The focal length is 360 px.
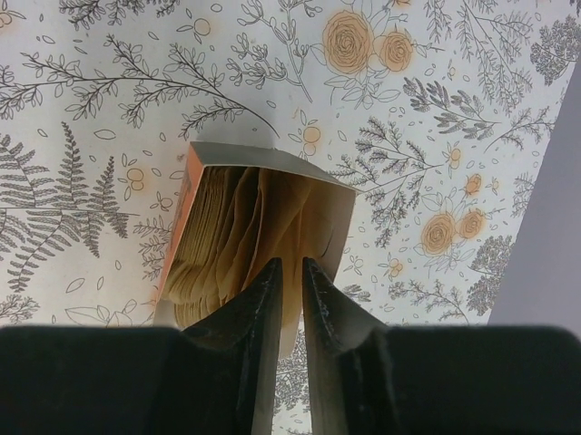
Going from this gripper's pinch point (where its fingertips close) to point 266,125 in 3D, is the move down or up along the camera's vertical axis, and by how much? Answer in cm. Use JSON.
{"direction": "up", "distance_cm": 8.2}

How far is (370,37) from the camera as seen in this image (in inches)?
9.63

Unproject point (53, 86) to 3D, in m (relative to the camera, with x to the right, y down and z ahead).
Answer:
(-0.125, -0.070, 0.182)

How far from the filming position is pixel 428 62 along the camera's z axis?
0.268 m

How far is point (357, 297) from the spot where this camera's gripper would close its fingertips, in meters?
0.170

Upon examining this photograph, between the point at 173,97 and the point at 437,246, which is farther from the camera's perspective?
the point at 437,246

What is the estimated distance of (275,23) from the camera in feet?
0.713

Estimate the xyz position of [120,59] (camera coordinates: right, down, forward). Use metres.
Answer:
(-0.094, -0.088, 0.191)

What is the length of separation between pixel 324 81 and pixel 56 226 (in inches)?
7.39

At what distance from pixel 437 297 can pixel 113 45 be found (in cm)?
32.9

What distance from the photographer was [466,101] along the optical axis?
0.962ft

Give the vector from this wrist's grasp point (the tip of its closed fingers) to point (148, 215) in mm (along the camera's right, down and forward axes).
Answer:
(-88, -23, 69)

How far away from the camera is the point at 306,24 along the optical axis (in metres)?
0.225

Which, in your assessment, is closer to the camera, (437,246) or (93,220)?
(93,220)

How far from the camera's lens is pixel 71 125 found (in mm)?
190

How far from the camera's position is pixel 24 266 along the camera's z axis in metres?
0.199

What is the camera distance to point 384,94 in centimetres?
26.1

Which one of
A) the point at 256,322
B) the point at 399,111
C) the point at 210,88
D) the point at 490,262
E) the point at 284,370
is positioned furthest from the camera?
the point at 490,262

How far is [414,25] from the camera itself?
25.5 cm

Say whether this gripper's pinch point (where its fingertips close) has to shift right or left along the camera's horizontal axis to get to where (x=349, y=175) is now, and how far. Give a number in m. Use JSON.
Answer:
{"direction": "right", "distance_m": 0.043}

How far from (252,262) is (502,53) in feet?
0.934

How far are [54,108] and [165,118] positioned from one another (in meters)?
0.055

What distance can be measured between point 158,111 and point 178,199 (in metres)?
0.053

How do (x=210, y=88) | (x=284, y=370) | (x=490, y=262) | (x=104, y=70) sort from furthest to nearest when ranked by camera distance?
(x=490, y=262) → (x=284, y=370) → (x=210, y=88) → (x=104, y=70)

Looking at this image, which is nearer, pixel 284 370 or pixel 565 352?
pixel 565 352

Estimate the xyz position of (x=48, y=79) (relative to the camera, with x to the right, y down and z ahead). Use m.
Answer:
(-0.126, -0.073, 0.181)

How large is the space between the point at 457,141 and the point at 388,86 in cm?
8.7
